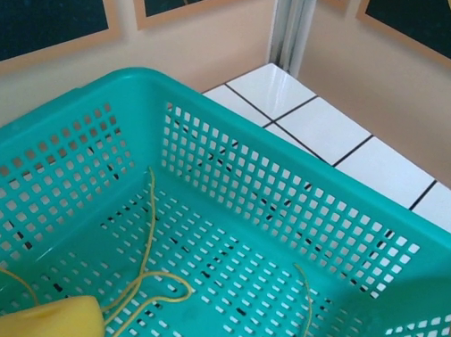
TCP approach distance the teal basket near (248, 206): 23 centimetres.
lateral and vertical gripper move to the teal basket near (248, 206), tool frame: 3 centimetres left, then 10 centimetres down.
